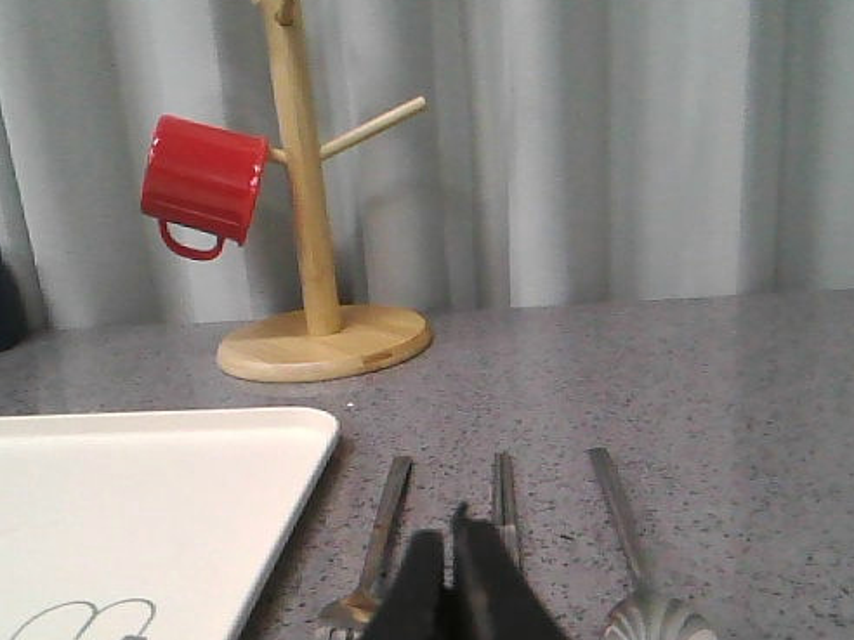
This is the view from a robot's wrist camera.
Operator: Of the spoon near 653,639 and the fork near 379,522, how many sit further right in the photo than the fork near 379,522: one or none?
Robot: one
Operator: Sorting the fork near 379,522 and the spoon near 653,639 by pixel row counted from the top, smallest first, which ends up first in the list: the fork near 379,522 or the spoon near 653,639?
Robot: the fork
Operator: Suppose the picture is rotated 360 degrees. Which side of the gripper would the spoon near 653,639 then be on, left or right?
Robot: right
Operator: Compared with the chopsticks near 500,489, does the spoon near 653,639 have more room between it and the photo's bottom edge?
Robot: no
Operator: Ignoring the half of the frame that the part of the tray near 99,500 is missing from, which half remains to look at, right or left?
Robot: left
